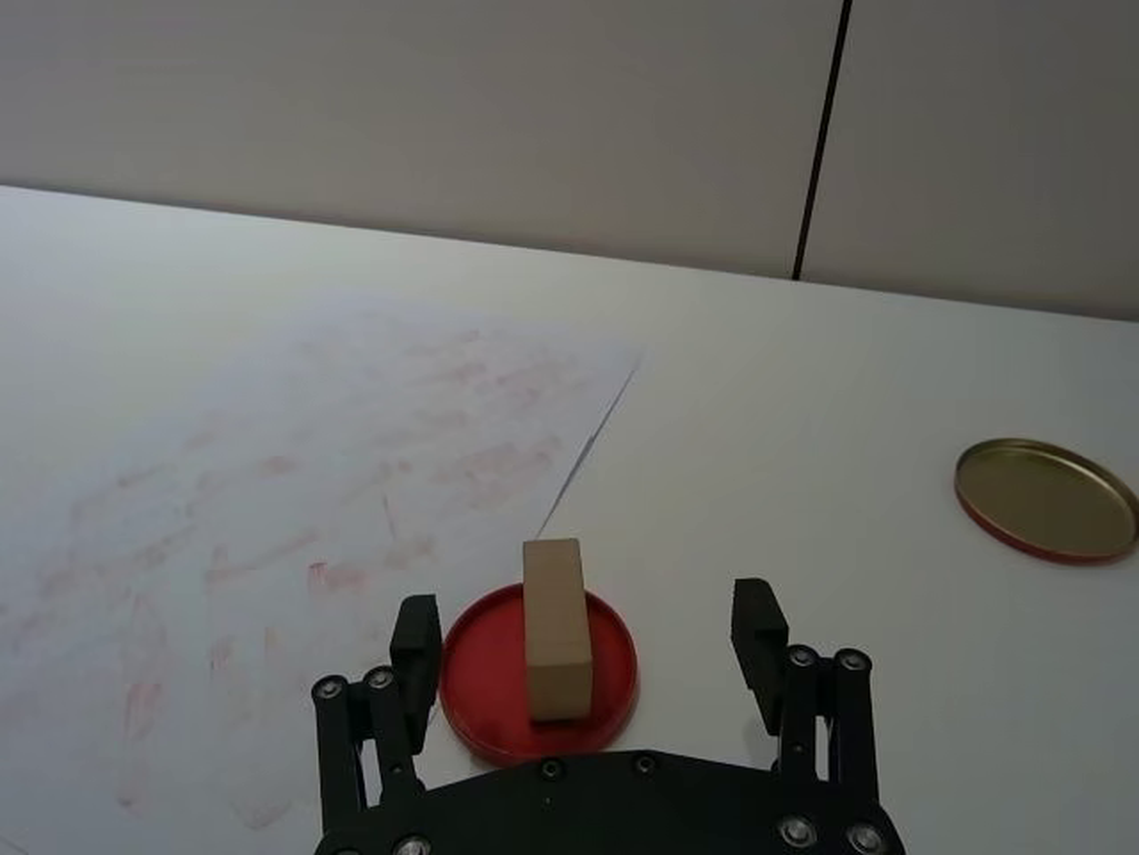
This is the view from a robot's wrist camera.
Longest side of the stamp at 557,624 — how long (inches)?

approx. 2.2 inches

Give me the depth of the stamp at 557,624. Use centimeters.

approx. 20.8 centimeters

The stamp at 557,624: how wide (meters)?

approx. 0.018 meters

